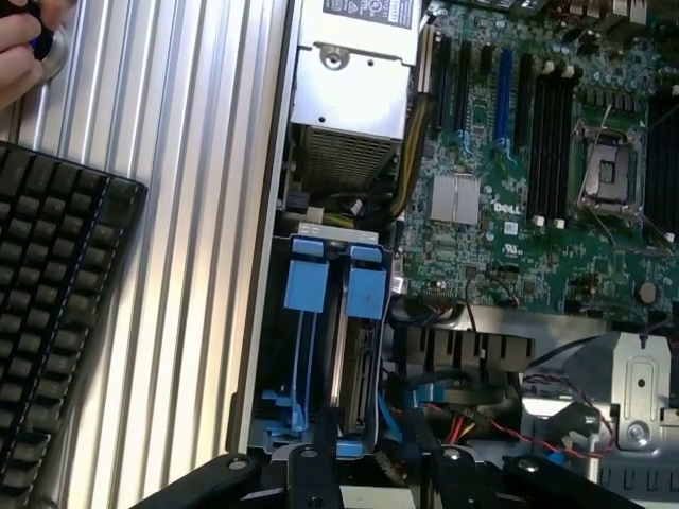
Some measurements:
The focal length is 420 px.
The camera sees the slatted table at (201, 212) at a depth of 37.7 centimeters.
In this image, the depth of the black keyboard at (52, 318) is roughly 32.5 centimeters.
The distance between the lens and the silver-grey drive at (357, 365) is 22.9 centimeters.
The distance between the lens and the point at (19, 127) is 35.7 centimeters.
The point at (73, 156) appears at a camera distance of 36.2 centimeters.
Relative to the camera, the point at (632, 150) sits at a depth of 40.4 centimeters.
